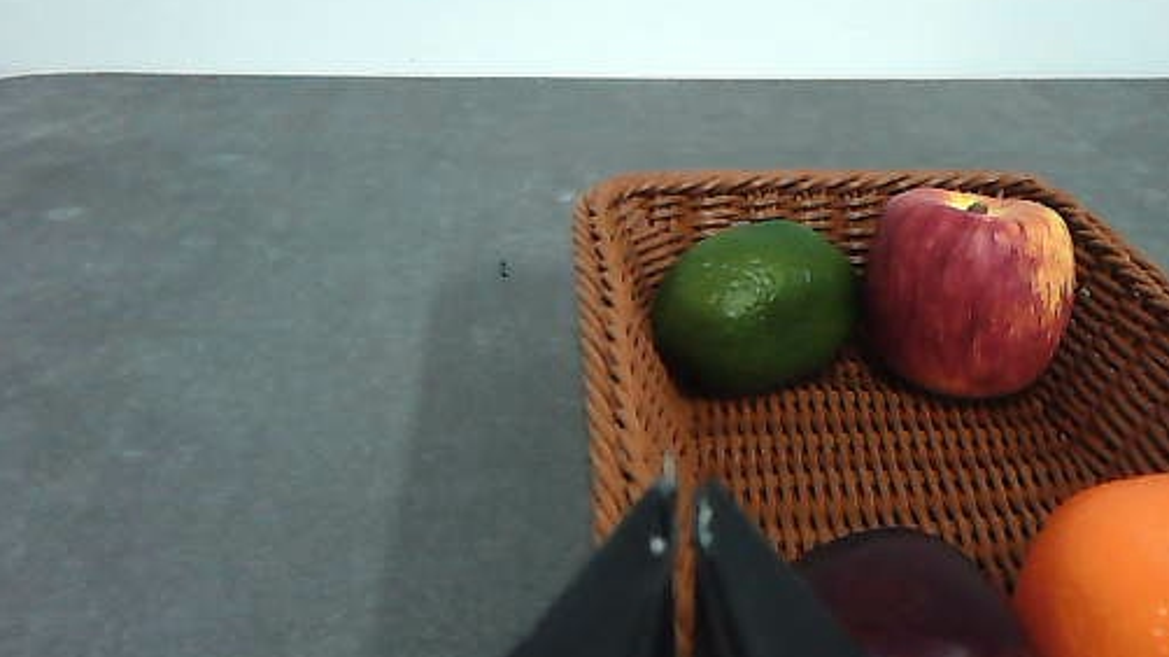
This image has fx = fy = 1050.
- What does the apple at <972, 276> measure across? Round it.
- 3 inches
